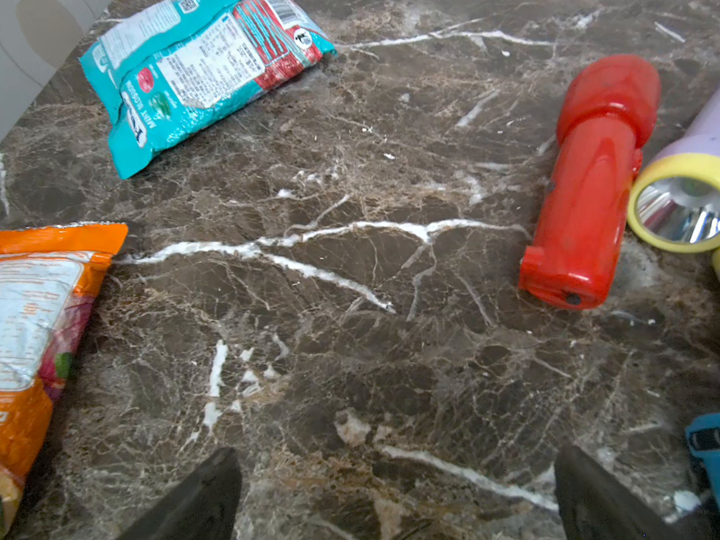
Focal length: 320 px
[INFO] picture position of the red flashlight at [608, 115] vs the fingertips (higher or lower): Higher
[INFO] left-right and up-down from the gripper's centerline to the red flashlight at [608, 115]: Right 10.4 centimetres / up 8.6 centimetres
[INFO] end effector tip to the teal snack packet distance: 26.7 centimetres
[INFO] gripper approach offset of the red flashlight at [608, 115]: 11.4 centimetres
